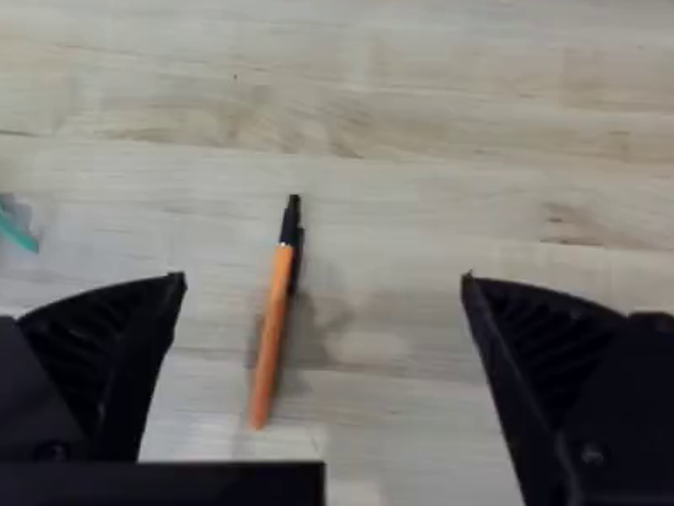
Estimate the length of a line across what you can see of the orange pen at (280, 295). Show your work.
Real size: about 14.4 cm
Edge pixels: (257, 429), (298, 197)
Size in pixels = sqrt((298 - 257)^2 + (429 - 197)^2) = 236 px
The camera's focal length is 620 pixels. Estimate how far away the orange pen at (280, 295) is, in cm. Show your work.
Depth = focal length * real size / size in pixels = 620 * 14.4 / 236 = 37.8 cm
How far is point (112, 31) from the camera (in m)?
0.424
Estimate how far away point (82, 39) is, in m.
0.423
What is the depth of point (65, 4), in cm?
42.8
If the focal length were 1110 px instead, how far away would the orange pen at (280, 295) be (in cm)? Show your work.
Depth = focal length * real size / size in pixels = 1110 * 14.4 / 236 = 67.7 cm
